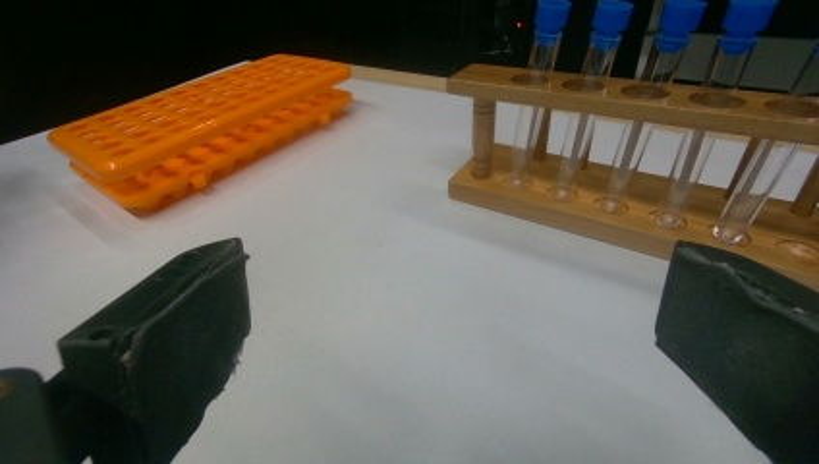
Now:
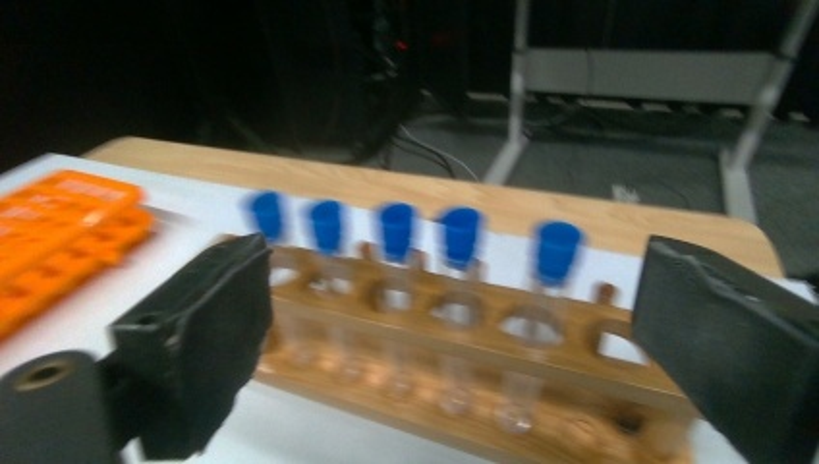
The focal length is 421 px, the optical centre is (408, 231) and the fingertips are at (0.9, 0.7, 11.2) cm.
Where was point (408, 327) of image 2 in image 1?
[674, 106]
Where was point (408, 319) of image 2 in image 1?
[673, 101]
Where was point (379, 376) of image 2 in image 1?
[591, 197]
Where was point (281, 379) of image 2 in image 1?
[495, 198]
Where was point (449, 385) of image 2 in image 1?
[663, 211]
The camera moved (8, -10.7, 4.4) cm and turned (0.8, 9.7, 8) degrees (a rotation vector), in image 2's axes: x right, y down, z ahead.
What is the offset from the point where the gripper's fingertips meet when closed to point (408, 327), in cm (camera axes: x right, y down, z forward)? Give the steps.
Match in image 1: (674, 106)
Lens distortion: small
Corrected for the turn = (674, 106) rotated by (-0.8, -9.7, -8) degrees = (565, 94)
Disparity in y = 94 − 327 = -233 px
Pixels from centre = 94 − 231 = -137 px
Depth = (focal length × move down − pixels from centre × move ahead) / disparity = (421 × (-10.7) − (-137) × 4.4) / (-233) = (-4504.7 − (-602.8)) / (-233) = -3901.9 / (-233) = 16.7 cm
Right of the camera = (x − centre x) × depth / focal length = (408 − 408) × 16.7 / 421 = 0.0 cm
Down from the camera = (y − centre y) × depth / focal length = (327 − 231) × 16.7 / 421 = 3.8 cm
Offset = (right, down, depth) − fingertips = (0.0, 3.8, 16.7) − (0.9, 0.7, 11.2) = (-0.9, 3.1, 5.5) cm
Between the fingers? no
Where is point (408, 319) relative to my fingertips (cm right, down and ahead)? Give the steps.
Match in image 1: (673, 101)
Lens distortion: small
Corrected for the turn = (673, 101) rotated by (-0.8, -9.7, -8) degrees = (564, 90)
Disparity in y = 90 − 319 = -229 px
Pixels from centre = 90 − 231 = -141 px
Depth = (focal length × move down − pixels from centre × move ahead) / disparity = (421 × (-10.7) − (-141) × 4.4) / (-229) = (-4504.7 − (-620.4)) / (-229) = -3884.3 / (-229) = 17.0 cm
Right of the camera = (x − centre x) × depth / focal length = (408 − 408) × 17.0 / 421 = 0.0 cm
Down from the camera = (y − centre y) × depth / focal length = (319 − 231) × 17.0 / 421 = 3.6 cm
Offset = (right, down, depth) − fingertips = (0.0, 3.6, 17.0) − (0.9, 0.7, 11.2) = (-0.9, 2.9, 5.8) cm
Between the fingers? no
